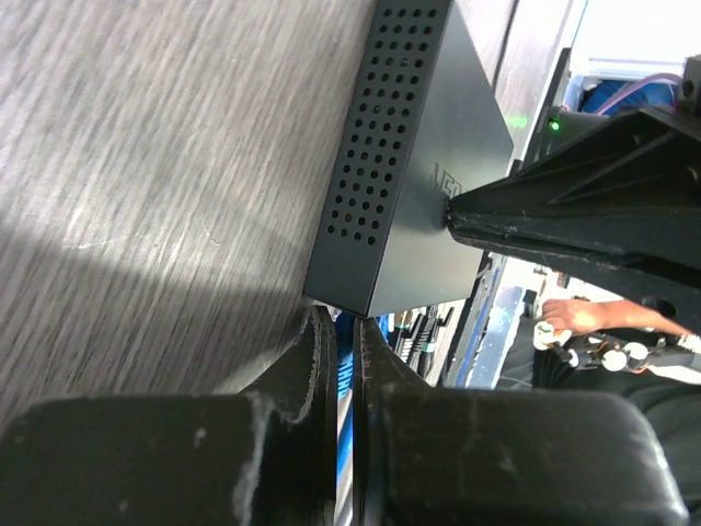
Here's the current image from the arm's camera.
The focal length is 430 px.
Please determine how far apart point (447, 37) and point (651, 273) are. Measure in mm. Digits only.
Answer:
99
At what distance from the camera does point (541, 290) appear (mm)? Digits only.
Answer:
1004
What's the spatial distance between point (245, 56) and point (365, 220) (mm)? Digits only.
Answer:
59
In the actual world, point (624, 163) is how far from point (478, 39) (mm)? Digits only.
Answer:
120
